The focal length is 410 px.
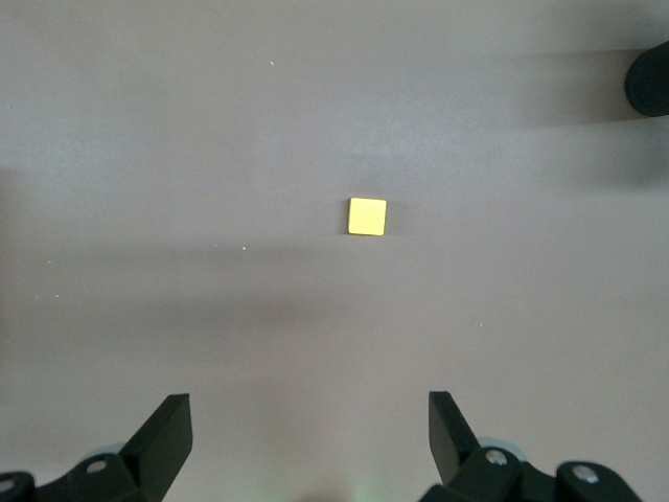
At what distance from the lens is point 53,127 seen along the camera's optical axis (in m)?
0.600

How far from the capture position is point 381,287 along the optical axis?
0.634m

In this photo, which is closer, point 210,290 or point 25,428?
point 210,290

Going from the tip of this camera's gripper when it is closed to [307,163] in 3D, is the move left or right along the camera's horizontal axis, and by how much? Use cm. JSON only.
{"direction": "left", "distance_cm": 3.3}

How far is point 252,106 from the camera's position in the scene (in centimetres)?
59.3

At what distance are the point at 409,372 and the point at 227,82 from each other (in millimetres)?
528

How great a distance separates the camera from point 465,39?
0.575m

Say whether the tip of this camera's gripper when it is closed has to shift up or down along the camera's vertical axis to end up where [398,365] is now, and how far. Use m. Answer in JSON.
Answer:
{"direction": "down", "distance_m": 0.123}

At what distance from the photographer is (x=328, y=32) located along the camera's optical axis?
1.889 feet

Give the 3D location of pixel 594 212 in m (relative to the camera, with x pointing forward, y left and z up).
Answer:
(0.611, -0.392, 0.061)

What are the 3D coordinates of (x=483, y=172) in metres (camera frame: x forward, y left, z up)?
(0.604, -0.219, 0.121)

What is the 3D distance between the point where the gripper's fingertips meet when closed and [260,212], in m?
0.482

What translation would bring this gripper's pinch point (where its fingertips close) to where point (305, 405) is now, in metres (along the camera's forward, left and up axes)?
(0.503, 0.041, -0.192)

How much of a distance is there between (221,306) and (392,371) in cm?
29.5

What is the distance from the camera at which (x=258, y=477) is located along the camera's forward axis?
0.690 m

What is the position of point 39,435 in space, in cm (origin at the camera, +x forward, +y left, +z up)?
(68.1, 50.6, -31.1)

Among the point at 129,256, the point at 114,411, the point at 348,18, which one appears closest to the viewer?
the point at 348,18

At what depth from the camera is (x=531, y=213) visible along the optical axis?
2.011 feet

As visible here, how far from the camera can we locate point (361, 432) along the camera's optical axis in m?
0.674

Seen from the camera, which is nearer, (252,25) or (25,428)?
(252,25)

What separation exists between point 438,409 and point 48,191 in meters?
0.689

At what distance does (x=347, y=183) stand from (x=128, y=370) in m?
0.470

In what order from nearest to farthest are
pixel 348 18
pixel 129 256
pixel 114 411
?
pixel 348 18
pixel 129 256
pixel 114 411

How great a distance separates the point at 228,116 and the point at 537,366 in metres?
0.623

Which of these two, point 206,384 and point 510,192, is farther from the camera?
point 206,384

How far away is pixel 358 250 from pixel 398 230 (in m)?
0.069

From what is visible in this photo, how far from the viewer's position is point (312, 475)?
2.256 ft
